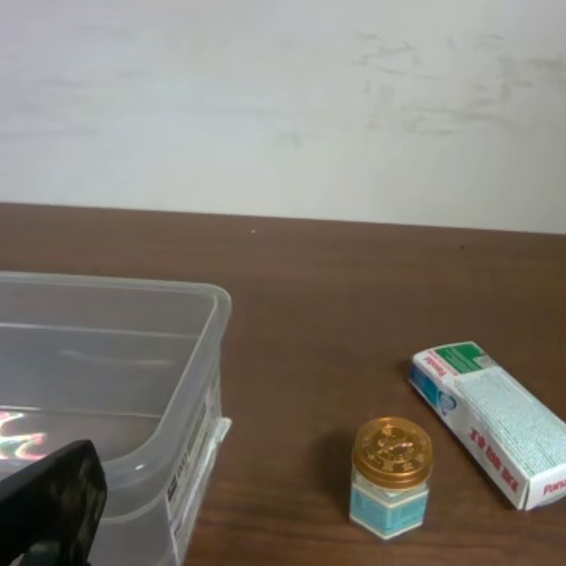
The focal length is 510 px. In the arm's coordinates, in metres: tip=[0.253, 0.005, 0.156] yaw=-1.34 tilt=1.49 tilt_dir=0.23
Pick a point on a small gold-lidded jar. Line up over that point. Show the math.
Small gold-lidded jar: pixel (392, 450)
Spot straight below the gripper: below the image
Gap right in the image ≈ 0.026 m
Gap up in the image ≈ 0.112 m
Image right, in the arm's axes = (cos(yaw), sin(yaw)) = (cos(-1.34), sin(-1.34)) = (0.229, -0.973)
Image up, in the arm's axes = (-sin(yaw), cos(yaw)) = (0.973, 0.229)
Move = gap right * image right + gap up * image up = 0.026 * (0.229, -0.973) + 0.112 * (0.973, 0.229) = (0.115, 0.000) m
New position = tip + move = (0.253, 0.005) + (0.115, 0.000) = (0.368, 0.005) m
Distance to move = sqrt(0.115^2 + 0.000^2) = 0.115 m
Lined up already (within 0.02 m)? 0.115 >= 0.02, so no
